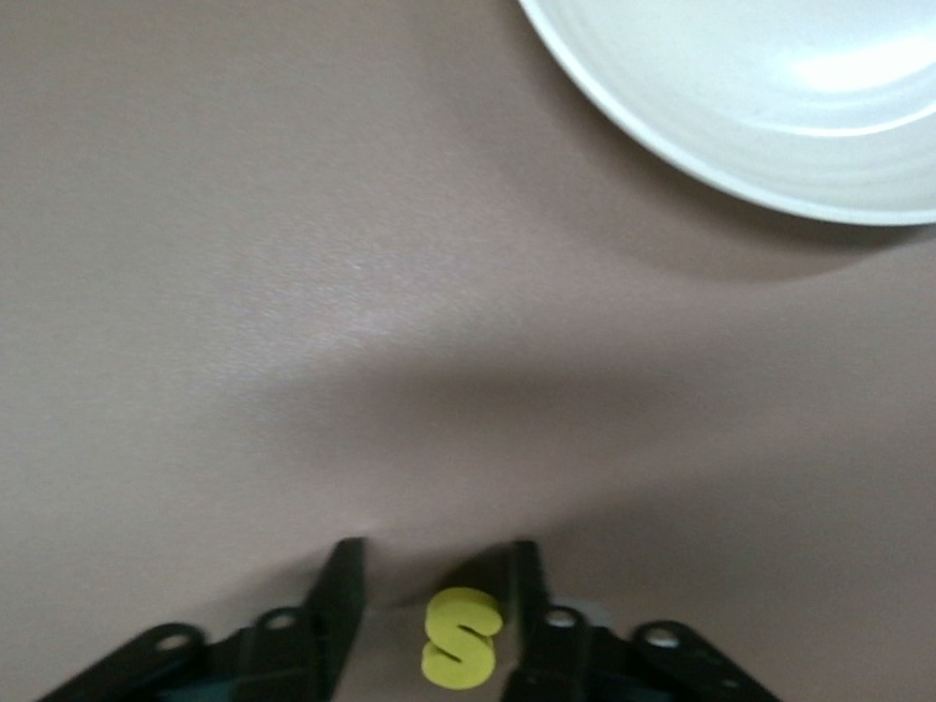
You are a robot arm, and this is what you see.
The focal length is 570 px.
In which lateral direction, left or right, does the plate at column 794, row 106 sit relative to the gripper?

right

